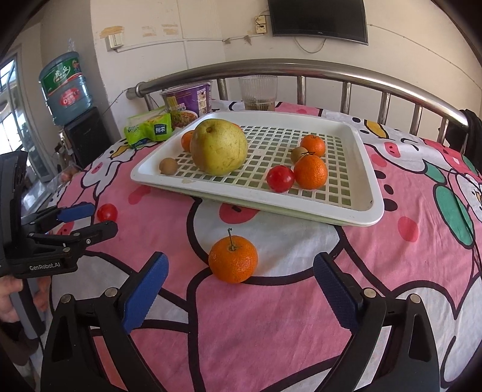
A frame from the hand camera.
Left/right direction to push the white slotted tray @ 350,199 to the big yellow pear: left.
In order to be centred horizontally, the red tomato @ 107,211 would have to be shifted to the right.
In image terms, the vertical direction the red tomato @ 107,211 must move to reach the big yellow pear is up.
